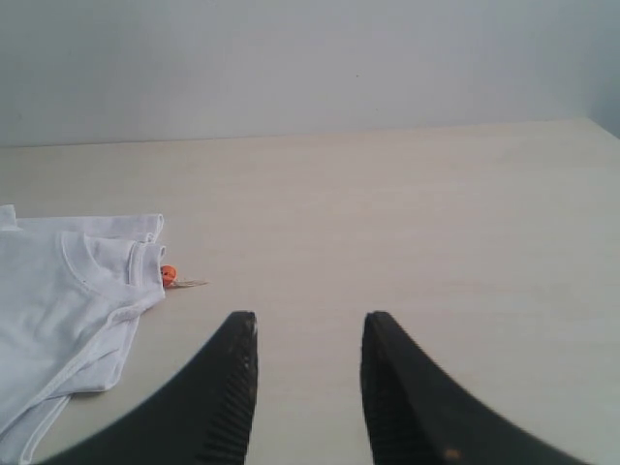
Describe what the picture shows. Two black gripper fingers reach over a mostly bare, light brown surface with a crumpled grey cloth and a small orange object on the left, in front of a plain grey backdrop.
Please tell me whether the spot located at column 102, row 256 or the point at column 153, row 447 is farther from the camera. The spot located at column 102, row 256 is farther.
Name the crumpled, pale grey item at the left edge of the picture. A piece of cloth
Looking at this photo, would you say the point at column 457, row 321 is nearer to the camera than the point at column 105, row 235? yes
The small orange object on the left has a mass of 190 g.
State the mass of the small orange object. The small orange object has a mass of 190 g.
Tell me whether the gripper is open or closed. The gripper is open.
